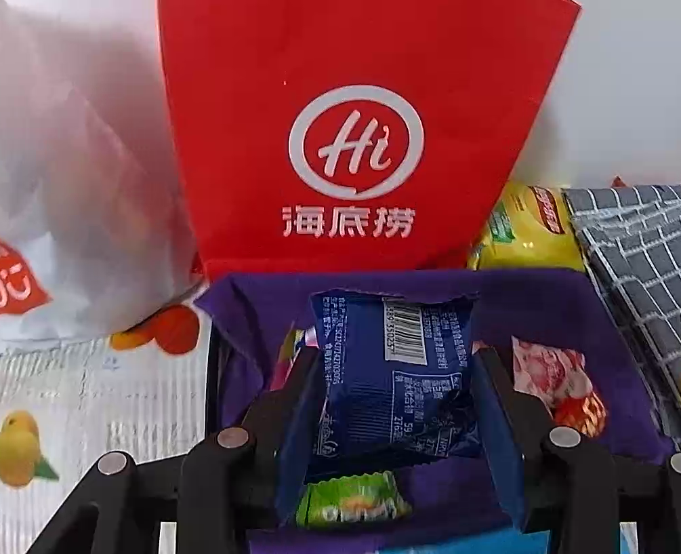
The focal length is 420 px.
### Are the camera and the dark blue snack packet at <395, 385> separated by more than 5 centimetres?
yes

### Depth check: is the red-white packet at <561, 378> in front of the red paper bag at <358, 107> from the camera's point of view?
no

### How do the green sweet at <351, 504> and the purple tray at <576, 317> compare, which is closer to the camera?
the green sweet

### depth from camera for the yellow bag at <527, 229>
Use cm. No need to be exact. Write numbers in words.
thirty-eight centimetres

